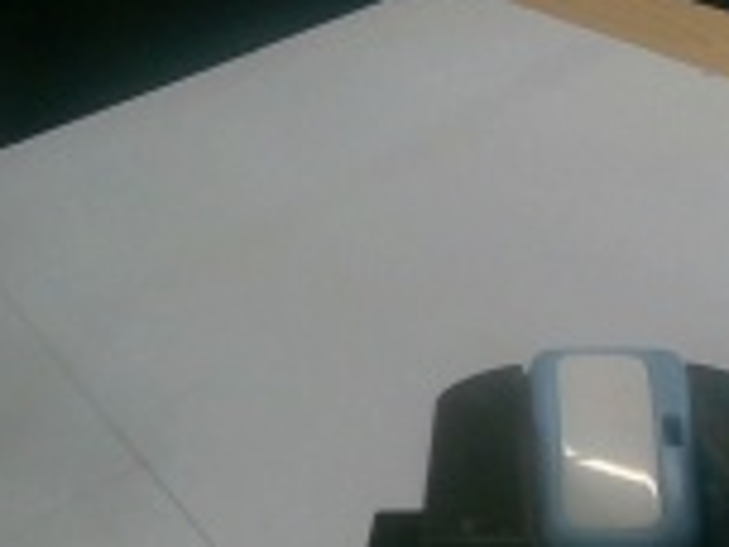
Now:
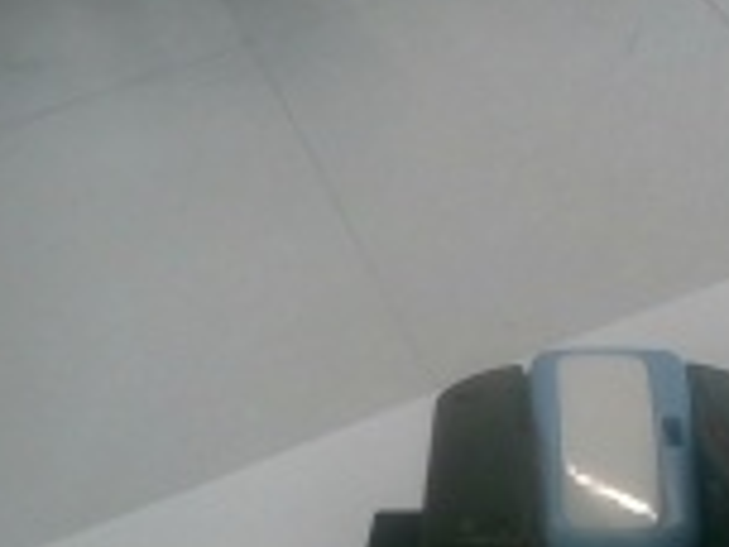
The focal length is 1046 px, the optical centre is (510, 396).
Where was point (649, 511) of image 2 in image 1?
moved
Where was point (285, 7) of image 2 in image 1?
out of view
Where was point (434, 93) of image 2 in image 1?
out of view
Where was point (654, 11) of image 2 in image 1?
out of view
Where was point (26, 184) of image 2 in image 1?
out of view
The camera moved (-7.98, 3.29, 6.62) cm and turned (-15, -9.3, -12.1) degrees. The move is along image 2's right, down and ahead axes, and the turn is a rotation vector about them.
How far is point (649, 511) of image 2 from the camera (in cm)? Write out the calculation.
Match in image 1: it moved, so can't triangulate
Depth by eye ≈ 7.8 cm
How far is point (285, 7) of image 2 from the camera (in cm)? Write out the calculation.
Match in image 1: out of view, so can't triangulate
Depth by eye ≈ 23.4 cm
